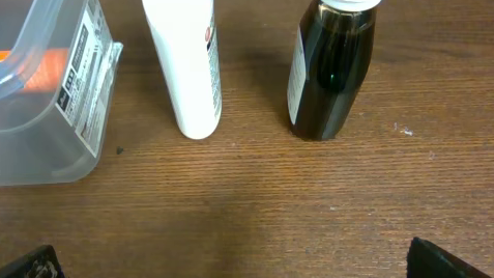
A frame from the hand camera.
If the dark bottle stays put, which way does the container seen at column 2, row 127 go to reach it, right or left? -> Right.
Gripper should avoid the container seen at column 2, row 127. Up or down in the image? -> Down.
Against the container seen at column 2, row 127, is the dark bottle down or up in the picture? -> Up.
